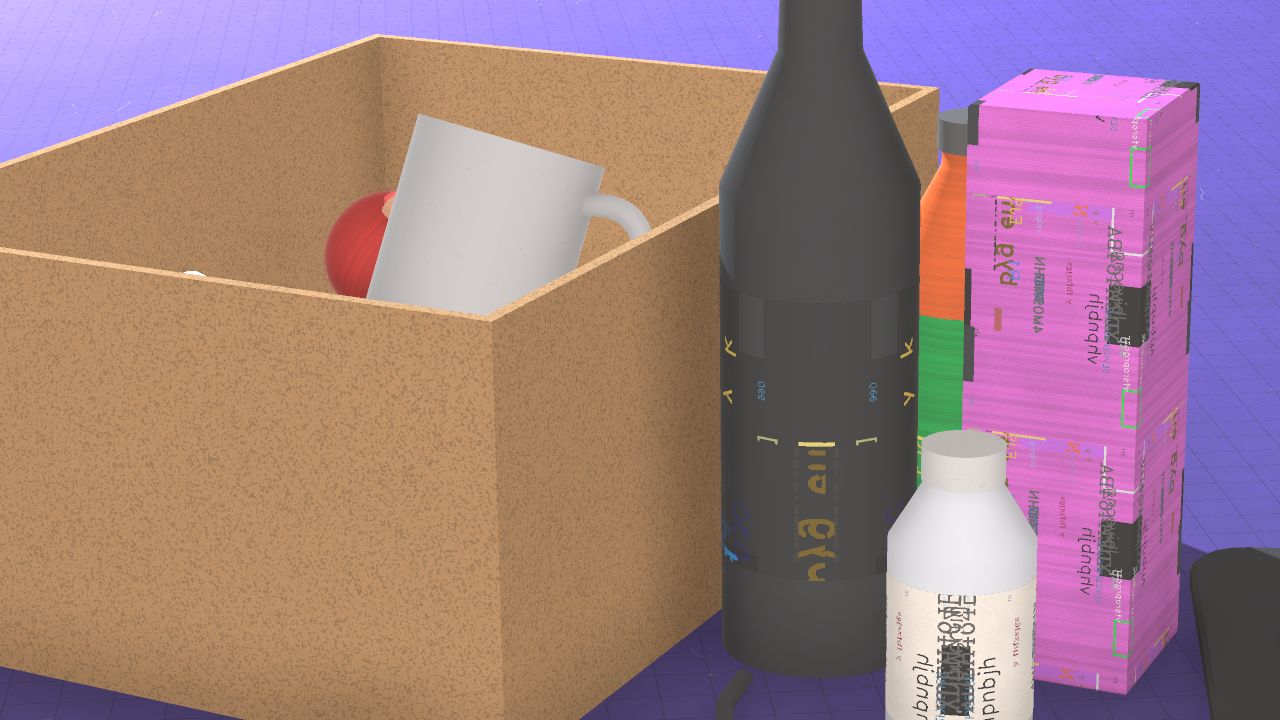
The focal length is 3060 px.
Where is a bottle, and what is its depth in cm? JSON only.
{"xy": [961, 589], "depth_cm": 106.6}
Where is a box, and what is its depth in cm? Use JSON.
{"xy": [1086, 349], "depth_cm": 111.9}
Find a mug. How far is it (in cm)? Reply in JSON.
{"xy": [486, 220], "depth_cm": 126.5}
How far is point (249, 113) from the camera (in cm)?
141.4
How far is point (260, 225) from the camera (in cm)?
143.3
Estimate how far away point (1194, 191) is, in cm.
115.3
